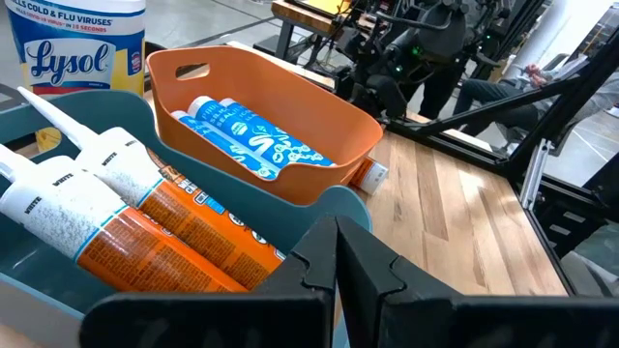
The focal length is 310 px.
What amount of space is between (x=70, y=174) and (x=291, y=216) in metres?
0.18

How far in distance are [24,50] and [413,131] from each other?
0.70 metres

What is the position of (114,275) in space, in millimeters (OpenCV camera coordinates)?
(-125, 62, 197)

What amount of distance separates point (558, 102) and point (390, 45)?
427 millimetres

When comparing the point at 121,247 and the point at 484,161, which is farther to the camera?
the point at 484,161

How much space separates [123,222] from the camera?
0.664 ft

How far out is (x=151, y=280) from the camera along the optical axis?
19.9 cm

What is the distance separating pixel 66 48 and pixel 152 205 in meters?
0.19

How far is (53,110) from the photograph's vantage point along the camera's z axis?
24.0cm

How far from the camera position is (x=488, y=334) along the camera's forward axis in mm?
35

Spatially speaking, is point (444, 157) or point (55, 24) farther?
point (444, 157)

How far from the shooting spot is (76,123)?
0.820 ft

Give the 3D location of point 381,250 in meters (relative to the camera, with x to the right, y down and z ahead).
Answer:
(0.017, 0.018, 0.076)

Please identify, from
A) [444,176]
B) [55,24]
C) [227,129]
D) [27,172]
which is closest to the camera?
[27,172]

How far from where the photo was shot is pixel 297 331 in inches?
1.35

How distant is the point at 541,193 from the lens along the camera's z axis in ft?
2.44

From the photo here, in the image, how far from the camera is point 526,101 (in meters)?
0.65

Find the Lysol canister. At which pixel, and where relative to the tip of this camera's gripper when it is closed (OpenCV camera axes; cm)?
[77,48], offset (-23.6, -14.3, 19.0)
